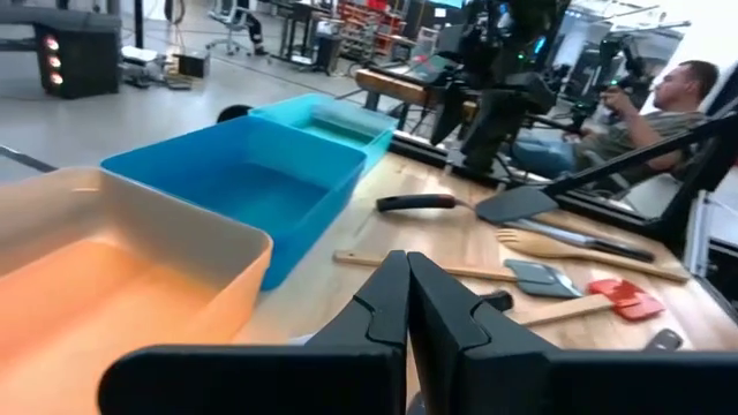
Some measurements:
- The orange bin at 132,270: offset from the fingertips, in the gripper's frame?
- 20.9 centimeters left, 9.5 centimeters down, 17.4 centimeters forward
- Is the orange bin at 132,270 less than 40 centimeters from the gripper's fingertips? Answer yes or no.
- yes
